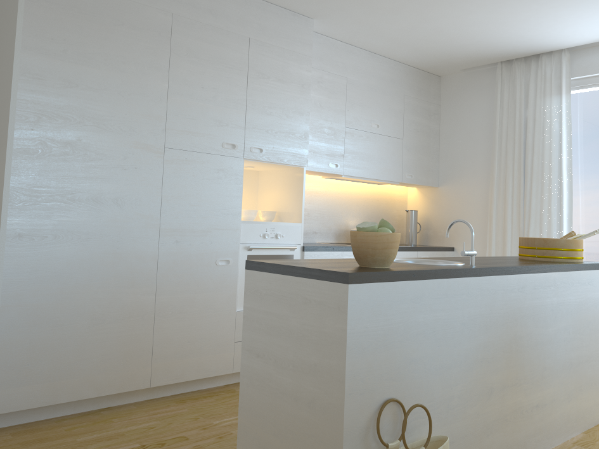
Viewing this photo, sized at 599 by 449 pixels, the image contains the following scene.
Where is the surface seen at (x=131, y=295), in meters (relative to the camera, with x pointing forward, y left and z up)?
(3.34, 0.99, -0.41)

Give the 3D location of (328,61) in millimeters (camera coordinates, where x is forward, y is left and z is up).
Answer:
(4639, -246, 1371)

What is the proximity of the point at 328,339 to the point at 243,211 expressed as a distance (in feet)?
7.63

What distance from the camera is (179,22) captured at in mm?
3480

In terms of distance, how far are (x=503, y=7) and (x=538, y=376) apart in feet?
8.23

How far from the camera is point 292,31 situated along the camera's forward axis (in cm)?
410

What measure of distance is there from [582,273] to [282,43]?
2509 mm

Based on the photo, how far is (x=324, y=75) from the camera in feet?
15.1

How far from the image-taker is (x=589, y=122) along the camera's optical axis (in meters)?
4.71

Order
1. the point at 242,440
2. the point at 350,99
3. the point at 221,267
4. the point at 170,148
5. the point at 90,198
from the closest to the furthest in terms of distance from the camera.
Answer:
the point at 242,440, the point at 90,198, the point at 170,148, the point at 221,267, the point at 350,99

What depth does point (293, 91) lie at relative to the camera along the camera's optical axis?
13.5 ft

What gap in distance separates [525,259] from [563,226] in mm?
1507

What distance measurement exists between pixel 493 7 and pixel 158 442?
11.5 ft

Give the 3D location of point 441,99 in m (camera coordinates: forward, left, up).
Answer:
(5.71, -1.47, 1.29)

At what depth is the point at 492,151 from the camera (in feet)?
17.1

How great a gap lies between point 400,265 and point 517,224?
116 inches

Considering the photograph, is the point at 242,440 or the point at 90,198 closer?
the point at 242,440

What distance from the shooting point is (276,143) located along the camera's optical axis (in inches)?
159

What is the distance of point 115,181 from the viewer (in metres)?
3.24

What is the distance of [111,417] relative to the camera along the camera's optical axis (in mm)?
3201

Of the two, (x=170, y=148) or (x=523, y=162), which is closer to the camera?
(x=170, y=148)

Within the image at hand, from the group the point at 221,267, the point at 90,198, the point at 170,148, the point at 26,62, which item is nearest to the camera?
the point at 26,62

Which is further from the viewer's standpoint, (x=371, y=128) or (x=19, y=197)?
(x=371, y=128)
